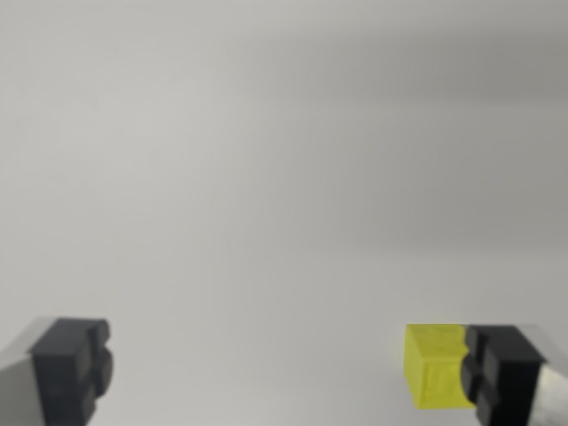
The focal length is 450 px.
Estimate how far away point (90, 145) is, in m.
0.40
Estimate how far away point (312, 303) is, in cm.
44.2
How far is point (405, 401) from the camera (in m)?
0.47
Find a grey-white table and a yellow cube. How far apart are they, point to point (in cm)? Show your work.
Grey-white table: pixel (285, 222), depth ≈ 41.7 cm
Yellow cube: pixel (436, 366), depth ≈ 39.8 cm
Offset across the image ≈ 18.3 cm
Depth offset = 41.7 - 39.8 = 1.9 cm
Total distance = sqrt(offset across the image^2 + depth offset^2) = sqrt(18.3^2 + 1.9^2) = 18.4 cm
